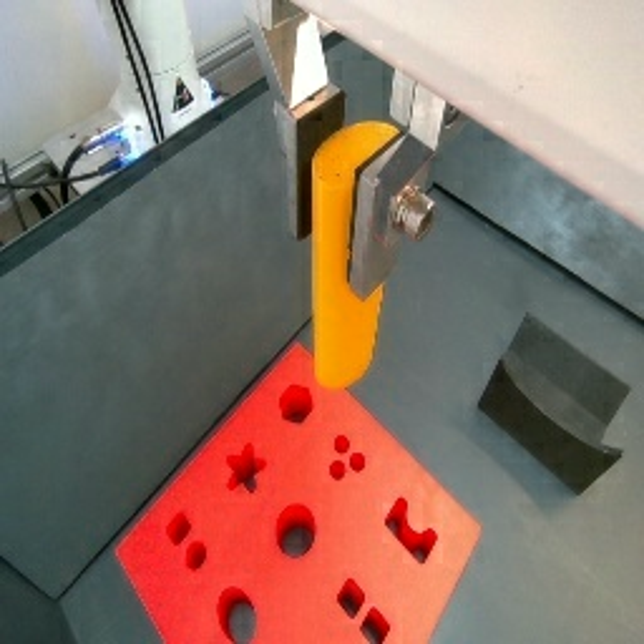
How much extra distance from the camera does the surface at column 620, row 325 have compared with the surface at column 149, row 194? Reply in plain English. -> From the camera, the surface at column 620, row 325 is more distant than the surface at column 149, row 194 by 4.1 inches.
Which has the lower depth value, the surface at column 323, row 99 or the surface at column 76, row 537? Reply in plain English. -> Between the surface at column 323, row 99 and the surface at column 76, row 537, the lens is nearest to the surface at column 323, row 99.
Tell me the distance between the camera and the surface at column 285, row 511. Reply in plain English. -> From where the picture was taken, the surface at column 285, row 511 is about 14.2 inches away.
What is the depth value of the surface at column 391, row 509? Reply in plain English. -> As far as I can tell, the surface at column 391, row 509 is 14.0 inches from the camera.
Range to the surface at column 529, row 466? Reply in plain English. -> In this image, the depth of the surface at column 529, row 466 is roughly 16.7 inches.
Compute the norm of the vector from the surface at column 76, row 537 to the surface at column 620, row 325. Reply in plain English. -> A straight line from the surface at column 76, row 537 to the surface at column 620, row 325 would be 26.0 inches long.
